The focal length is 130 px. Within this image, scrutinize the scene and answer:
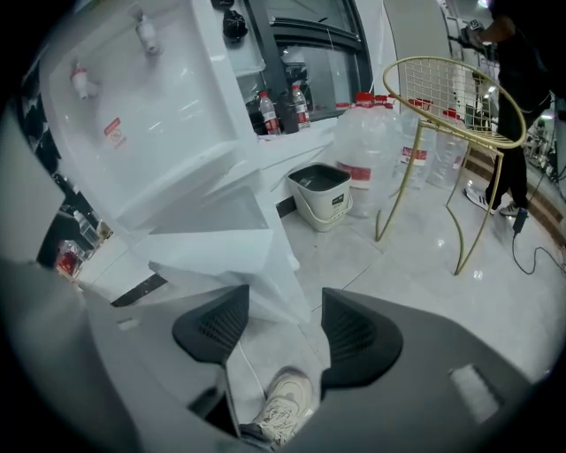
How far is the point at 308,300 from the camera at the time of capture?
16.04 inches

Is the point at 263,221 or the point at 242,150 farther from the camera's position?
the point at 263,221

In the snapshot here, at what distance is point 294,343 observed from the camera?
0.32m

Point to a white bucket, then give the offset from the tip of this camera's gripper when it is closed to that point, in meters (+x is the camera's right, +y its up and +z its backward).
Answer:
[323, 195], offset (0.137, 0.152, -0.333)

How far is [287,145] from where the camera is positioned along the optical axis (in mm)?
548

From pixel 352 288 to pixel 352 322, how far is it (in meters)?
0.41

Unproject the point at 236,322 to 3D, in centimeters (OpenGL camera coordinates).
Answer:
(-3.3, -6.8, -7.7)

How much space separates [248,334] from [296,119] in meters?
0.90

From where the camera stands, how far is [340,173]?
0.52 meters

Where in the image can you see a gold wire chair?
(450, 106)

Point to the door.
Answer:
(229, 256)

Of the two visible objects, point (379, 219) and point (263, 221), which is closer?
point (263, 221)

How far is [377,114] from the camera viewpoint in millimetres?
322

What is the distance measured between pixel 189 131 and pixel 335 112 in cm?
118.5

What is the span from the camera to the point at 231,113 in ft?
0.50

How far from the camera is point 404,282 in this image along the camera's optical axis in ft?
1.13

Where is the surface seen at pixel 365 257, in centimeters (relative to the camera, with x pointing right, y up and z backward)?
(30.6, -12.8, -45.5)

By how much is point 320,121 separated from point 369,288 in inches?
38.44

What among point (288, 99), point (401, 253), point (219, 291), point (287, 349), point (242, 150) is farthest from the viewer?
point (288, 99)

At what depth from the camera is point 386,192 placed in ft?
1.73
